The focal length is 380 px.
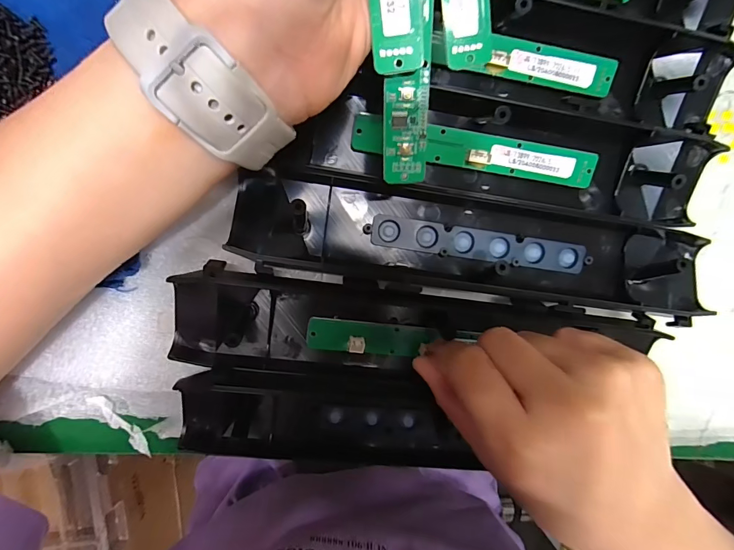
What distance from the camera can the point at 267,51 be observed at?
0.109m

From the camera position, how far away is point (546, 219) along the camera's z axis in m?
0.227

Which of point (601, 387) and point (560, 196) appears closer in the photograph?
point (601, 387)

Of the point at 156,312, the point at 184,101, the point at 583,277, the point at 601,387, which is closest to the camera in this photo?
the point at 184,101

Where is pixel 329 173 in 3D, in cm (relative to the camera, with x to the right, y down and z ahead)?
(-2.1, -5.6, 21.1)

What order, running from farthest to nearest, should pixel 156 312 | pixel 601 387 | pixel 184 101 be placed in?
1. pixel 156 312
2. pixel 601 387
3. pixel 184 101

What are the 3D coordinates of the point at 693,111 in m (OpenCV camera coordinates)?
(0.193, -0.097, 0.225)

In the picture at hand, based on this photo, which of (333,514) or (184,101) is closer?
(184,101)

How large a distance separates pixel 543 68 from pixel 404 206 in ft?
0.351

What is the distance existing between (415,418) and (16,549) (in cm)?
20.6

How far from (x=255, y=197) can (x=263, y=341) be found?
0.078 m

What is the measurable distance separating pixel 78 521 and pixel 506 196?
0.611m

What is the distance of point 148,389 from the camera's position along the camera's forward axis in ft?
0.680

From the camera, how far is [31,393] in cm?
20.7

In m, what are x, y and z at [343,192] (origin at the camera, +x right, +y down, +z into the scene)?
(-0.013, -0.046, 0.212)

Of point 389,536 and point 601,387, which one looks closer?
point 601,387

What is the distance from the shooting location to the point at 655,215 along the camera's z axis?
0.768ft

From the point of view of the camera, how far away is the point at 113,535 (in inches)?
18.04

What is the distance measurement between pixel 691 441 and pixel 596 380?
199 millimetres

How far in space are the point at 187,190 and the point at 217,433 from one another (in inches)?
5.73

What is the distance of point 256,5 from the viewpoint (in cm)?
10.1

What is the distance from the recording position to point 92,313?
20.6 centimetres

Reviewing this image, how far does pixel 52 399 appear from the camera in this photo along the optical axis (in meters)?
0.206
